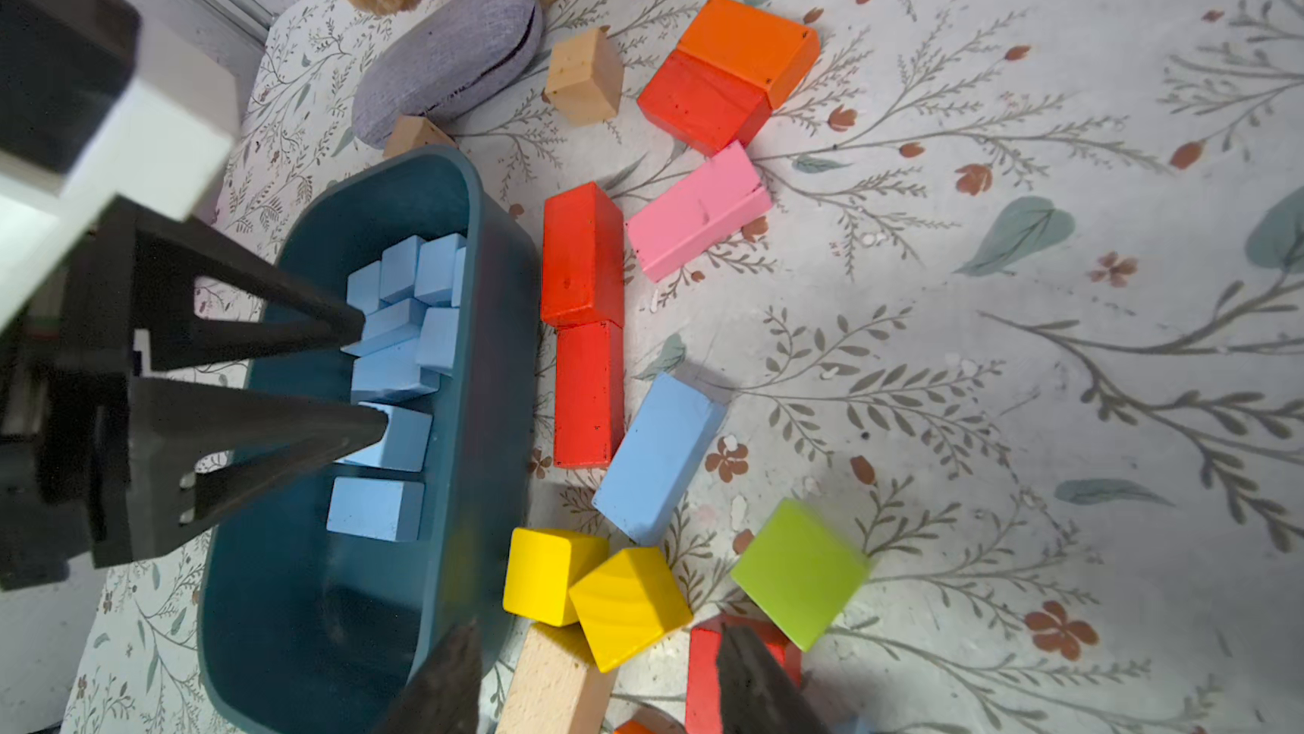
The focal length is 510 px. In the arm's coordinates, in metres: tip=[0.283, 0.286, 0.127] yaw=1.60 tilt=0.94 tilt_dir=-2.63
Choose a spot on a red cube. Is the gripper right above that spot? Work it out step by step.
Red cube: pixel (699, 712)
Where the gripper would land: (767, 610)
Error right in the picture ≈ -0.016 m
Error up in the picture ≈ -0.027 m
Picture right, in the arm's axes = (cos(yaw), sin(yaw)) = (cos(1.60), sin(1.60)) = (-0.029, 1.000)
Picture up, in the arm's axes = (-sin(yaw), cos(yaw)) = (-1.000, -0.029)
Move = error right × picture right + error up × picture up = -0.016 × (-0.029, 1.000) + (-0.027) × (-1.000, -0.029) = (0.027, -0.015) m
Target = tip + move = (0.283, 0.286) + (0.027, -0.015) = (0.310, 0.271) m
Length of the move = √(0.027² + (-0.015)²) = 0.031 m
Lined up (within 0.02 m)? 0.031 ≥ 0.02, so no
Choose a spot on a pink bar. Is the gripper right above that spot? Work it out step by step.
Pink bar: pixel (719, 200)
Where the gripper would land: (767, 610)
Error right in the picture ≈ 0.000 m
Error up in the picture ≈ 0.151 m
Picture right, in the arm's axes = (cos(yaw), sin(yaw)) = (cos(1.60), sin(1.60)) = (-0.029, 1.000)
Picture up, in the arm's axes = (-sin(yaw), cos(yaw)) = (-1.000, -0.029)
Move = error right × picture right + error up × picture up = 0.000 × (-0.029, 1.000) + 0.151 × (-1.000, -0.029) = (-0.151, -0.004) m
Target = tip + move = (0.283, 0.286) + (-0.151, -0.004) = (0.132, 0.282) m
Length of the move = √((-0.151)² + (-0.004)²) = 0.151 m
Lined up (within 0.02 m)? 0.151 ≥ 0.02, so no
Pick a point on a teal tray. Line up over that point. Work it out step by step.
Teal tray: pixel (325, 617)
Where the gripper would land: (767, 610)
Error right in the picture ≈ -0.240 m
Error up in the picture ≈ -0.014 m
Picture right, in the arm's axes = (cos(yaw), sin(yaw)) = (cos(1.60), sin(1.60)) = (-0.029, 1.000)
Picture up, in the arm's axes = (-sin(yaw), cos(yaw)) = (-1.000, -0.029)
Move = error right × picture right + error up × picture up = -0.240 × (-0.029, 1.000) + (-0.014) × (-1.000, -0.029) = (0.021, -0.240) m
Target = tip + move = (0.283, 0.286) + (0.021, -0.240) = (0.304, 0.046) m
Length of the move = √(0.021² + (-0.240)²) = 0.241 m
Already lined up (within 0.02 m)? 0.241 ≥ 0.02, so no
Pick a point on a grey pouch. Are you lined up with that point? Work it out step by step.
Grey pouch: pixel (450, 64)
Where the gripper would land: (767, 610)
Error right in the picture ≈ -0.149 m
Error up in the picture ≈ 0.281 m
Picture right, in the arm's axes = (cos(yaw), sin(yaw)) = (cos(1.60), sin(1.60)) = (-0.029, 1.000)
Picture up, in the arm's axes = (-sin(yaw), cos(yaw)) = (-1.000, -0.029)
Move = error right × picture right + error up × picture up = -0.149 × (-0.029, 1.000) + 0.281 × (-1.000, -0.029) = (-0.277, -0.157) m
Target = tip + move = (0.283, 0.286) + (-0.277, -0.157) = (0.006, 0.129) m
Length of the move = √((-0.277)² + (-0.157)²) = 0.318 m
Lined up (within 0.02 m)? 0.318 ≥ 0.02, so no
